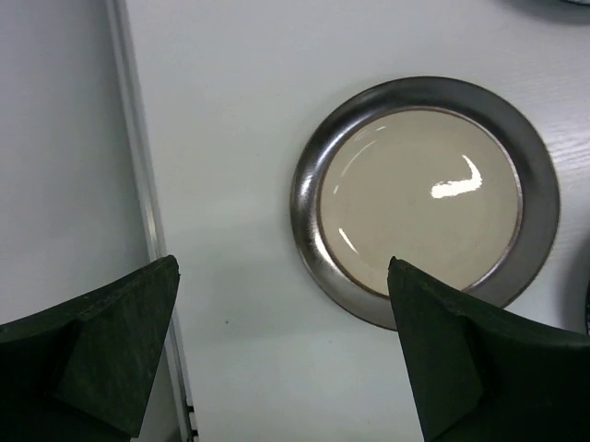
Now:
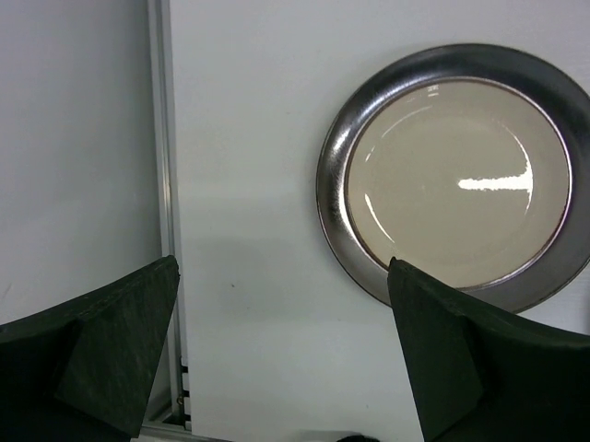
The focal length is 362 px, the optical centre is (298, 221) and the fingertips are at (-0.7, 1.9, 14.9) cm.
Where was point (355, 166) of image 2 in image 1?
[325, 198]
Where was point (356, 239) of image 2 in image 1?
[333, 264]
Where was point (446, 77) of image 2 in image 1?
[398, 108]
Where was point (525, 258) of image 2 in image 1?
[491, 262]
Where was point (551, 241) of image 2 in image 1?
[512, 244]
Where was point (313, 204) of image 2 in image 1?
[290, 235]
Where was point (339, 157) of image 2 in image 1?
[309, 192]
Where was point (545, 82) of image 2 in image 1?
[481, 104]
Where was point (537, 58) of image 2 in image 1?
[471, 85]
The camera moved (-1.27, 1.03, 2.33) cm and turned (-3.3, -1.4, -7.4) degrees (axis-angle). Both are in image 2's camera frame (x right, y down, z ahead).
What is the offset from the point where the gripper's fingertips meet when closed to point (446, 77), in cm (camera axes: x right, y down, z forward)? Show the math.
Match in image 1: (398, 108)
Lens distortion: small
Without the rotation = (398, 108) rotated by (3.3, 1.4, 7.4) degrees = (425, 99)
Disparity in y = 99 - 77 = 22 px
Pixels from centre = 99 - 221 = -122 px
Depth = (focal length * move down - pixels from centre * move ahead) / disparity = (362 * 1.03 - (-122) * 2.33) / 22 = (372.86 - (-284.26)) / 22 = 657.12 / 22 = 29.9 cm
Right of the camera ≈ 12.4 cm
Down from the camera ≈ -12.0 cm
From the fingertips = (right, down, depth) - fingertips = (12.4, -12.0, 29.9) - (-0.7, 1.9, 14.9) = (13.1, -13.9, 15.0) cm
Would closing now pinch that exact spot? no
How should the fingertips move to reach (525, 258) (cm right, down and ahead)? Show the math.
Match in image 1: (491, 262)
Lens distortion: small
Without the rotation = (491, 262) rotated by (3.3, 1.4, 7.4) degrees = (495, 267)
Disparity in x = 495 - 525 = -30 px
Pixels from centre = 495 - 298 = 197 px
Depth = (focal length * move right - pixels from centre * move ahead) / disparity = (362 * (-1.27) - 197 * 2.33) / (-30) = (-459.74 - 459.01) / (-30) = -918.75 / (-30) = 30.6 cm
Right of the camera ≈ 19.4 cm
Down from the camera ≈ 3.2 cm
From the fingertips = (right, down, depth) - fingertips = (19.4, 3.2, 30.6) - (-0.7, 1.9, 14.9) = (20.1, 1.3, 15.7) cm
Would closing now pinch that exact spot? no
